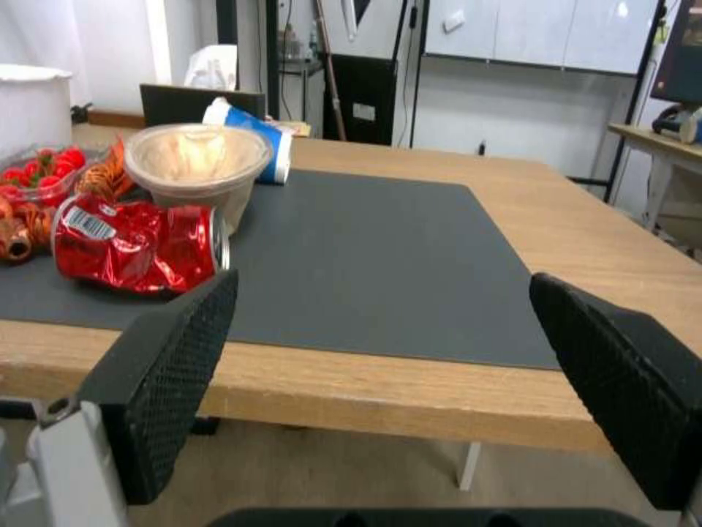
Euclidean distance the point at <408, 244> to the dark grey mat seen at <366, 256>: 6.0 cm.
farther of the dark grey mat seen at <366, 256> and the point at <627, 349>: The dark grey mat seen at <366, 256>.
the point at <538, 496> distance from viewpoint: 106.3 cm.
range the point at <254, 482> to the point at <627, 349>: 111.0 cm.
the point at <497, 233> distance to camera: 44.7 cm.
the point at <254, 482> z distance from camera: 103.1 cm.
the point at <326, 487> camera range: 104.2 cm.
